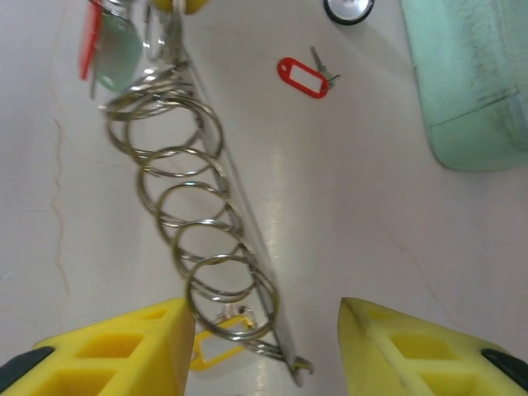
max dimension of the red-tagged key at (294, 73) (inches) = 2.0
sensor-to-red tag at (92, 24) distance (inches) = 7.7
the small round silver disc distance from viewpoint (inches) = 11.6
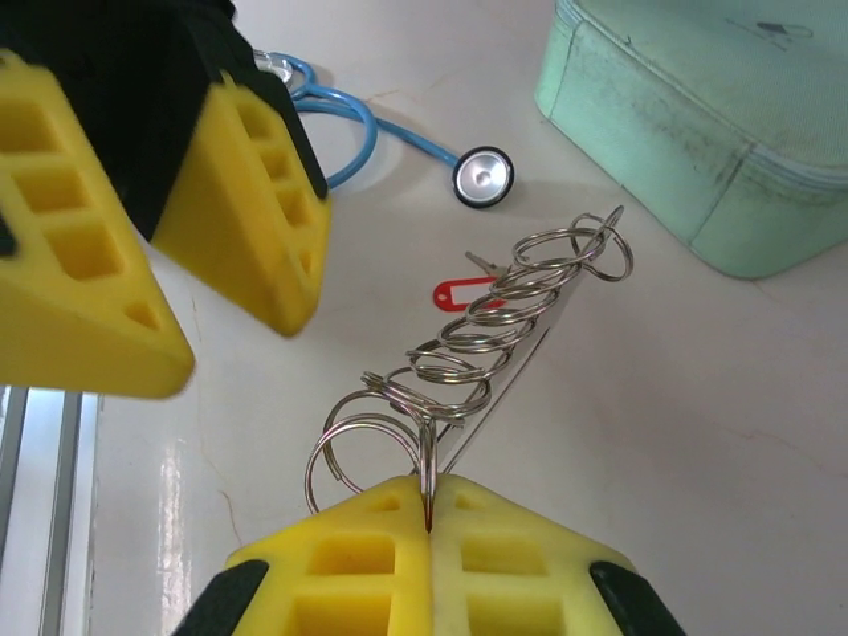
sensor-to-small round silver disc at (484, 172) distance (inches) = 14.9
